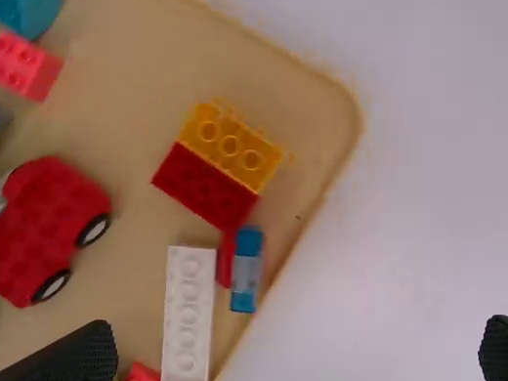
Prompt: How far sideways must you move the gripper to be aligned with the yellow brick at 232,146? Report lengths in centimeters.
Response: left: 4.2

Prompt: Is the yellow brick at 232,146 beyond where the jaws end up after a 20cm advance along their pointing direction?
Response: No

Prompt: Let me know the depth of the long white brick at 189,317. Report lengths in centimeters. Number only.
Response: 25.6

Prompt: how much left or right till im lined up with the dark red brick at 205,186
Report lengths in centimeters.
Response: left: 5.9

Prompt: Should the hand be moved left or right to match up with the long white brick at 189,317?
Response: left

Prompt: The gripper tips — how far from the red car at 46,227? Report lengths in centimeters. Number only.
Response: 22.5

Prompt: If the gripper moves 20cm in the direction it points, is it still short of the dark red brick at 205,186, or not?
Response: No

